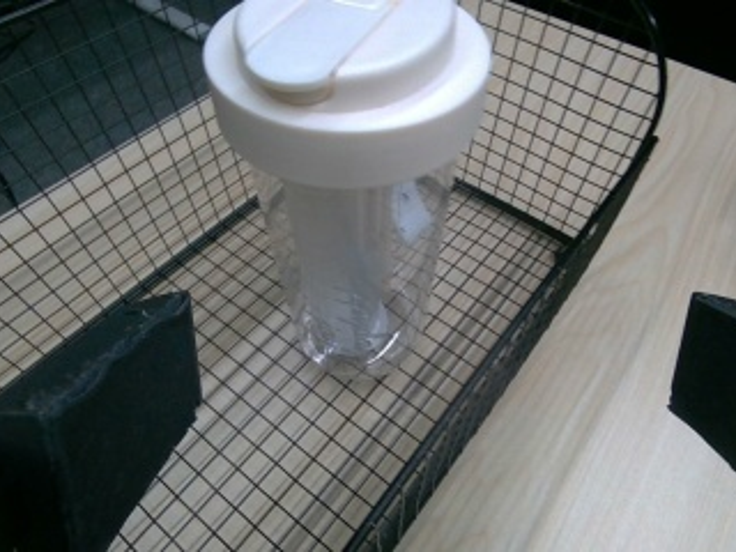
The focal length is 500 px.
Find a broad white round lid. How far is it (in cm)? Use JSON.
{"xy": [348, 77], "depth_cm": 12.2}
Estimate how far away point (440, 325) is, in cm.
30.0
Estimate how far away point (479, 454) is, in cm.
25.8
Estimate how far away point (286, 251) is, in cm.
18.6
